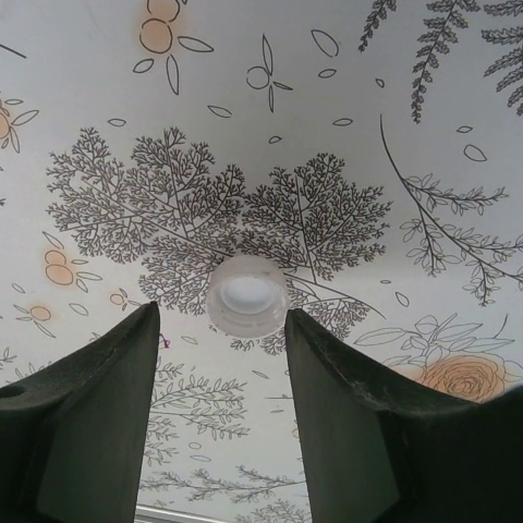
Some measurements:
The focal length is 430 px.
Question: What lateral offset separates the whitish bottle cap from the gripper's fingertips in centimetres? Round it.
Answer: 1 centimetre to the right, roughly.

